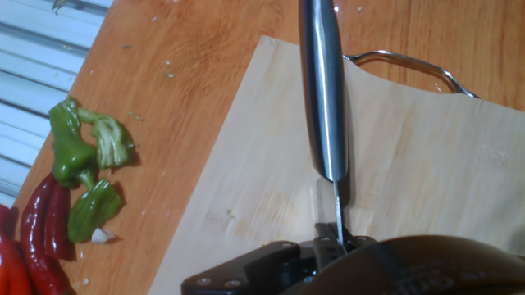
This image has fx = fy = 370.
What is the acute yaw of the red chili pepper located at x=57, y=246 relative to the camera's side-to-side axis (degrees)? 81 deg
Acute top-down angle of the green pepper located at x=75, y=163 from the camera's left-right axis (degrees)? 67 deg
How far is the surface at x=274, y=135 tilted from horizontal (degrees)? 4 deg
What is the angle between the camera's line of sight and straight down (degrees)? 17 deg
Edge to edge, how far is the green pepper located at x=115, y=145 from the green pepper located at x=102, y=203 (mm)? 9 millimeters
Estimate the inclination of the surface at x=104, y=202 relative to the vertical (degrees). 38 deg
